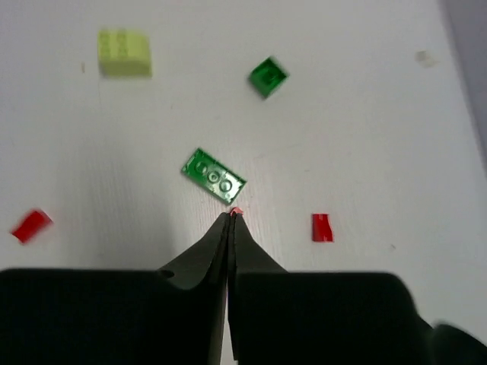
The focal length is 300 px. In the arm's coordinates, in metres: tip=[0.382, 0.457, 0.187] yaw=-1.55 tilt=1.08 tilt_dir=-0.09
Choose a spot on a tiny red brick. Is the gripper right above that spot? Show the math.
Tiny red brick: pixel (322, 228)
Spot straight below the gripper: (202, 231)
Offset right in the image ≈ 0.133 m
Offset up in the image ≈ 0.005 m
Image right, in the arm's axes = (cos(yaw), sin(yaw)) = (cos(-1.55), sin(-1.55)) = (0.021, -1.000)
Image up, in the arm's axes = (-sin(yaw), cos(yaw)) = (1.000, 0.021)
Move = offset right × image right + offset up × image up = 0.133 × (0.021, -1.000) + 0.005 × (1.000, 0.021) = (0.008, -0.133) m
Target = tip + move = (0.382, 0.457) + (0.008, -0.133) = (0.390, 0.324) m
Distance to move = √(0.008² + (-0.133)²) = 0.133 m
Lined up (within 0.02 m)? 0.133 ≥ 0.02, so no
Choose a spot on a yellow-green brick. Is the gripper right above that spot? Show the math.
Yellow-green brick: pixel (124, 49)
Spot straight below the gripper: (202, 231)
Offset right in the image ≈ -0.087 m
Offset up in the image ≈ 0.174 m
Image right, in the arm's axes = (cos(yaw), sin(yaw)) = (cos(-1.55), sin(-1.55)) = (0.021, -1.000)
Image up, in the arm's axes = (-sin(yaw), cos(yaw)) = (1.000, 0.021)
Move = offset right × image right + offset up × image up = -0.087 × (0.021, -1.000) + 0.174 × (1.000, 0.021) = (0.172, 0.091) m
Target = tip + move = (0.382, 0.457) + (0.172, 0.091) = (0.554, 0.548) m
Distance to move = √(0.172² + 0.091²) = 0.195 m
Lined up (within 0.02 m)? 0.195 ≥ 0.02, so no
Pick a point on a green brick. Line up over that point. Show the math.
Green brick: pixel (210, 174)
Spot straight below the gripper: (202, 231)
Offset right in the image ≈ 0.005 m
Offset up in the image ≈ 0.061 m
Image right, in the arm's axes = (cos(yaw), sin(yaw)) = (cos(-1.55), sin(-1.55)) = (0.021, -1.000)
Image up, in the arm's axes = (-sin(yaw), cos(yaw)) = (1.000, 0.021)
Move = offset right × image right + offset up × image up = 0.005 × (0.021, -1.000) + 0.061 × (1.000, 0.021) = (0.061, -0.004) m
Target = tip + move = (0.382, 0.457) + (0.061, -0.004) = (0.443, 0.453) m
Distance to move = √(0.061² + (-0.004)²) = 0.061 m
Lined up before the move (within 0.02 m)? 0.061 ≥ 0.02, so no
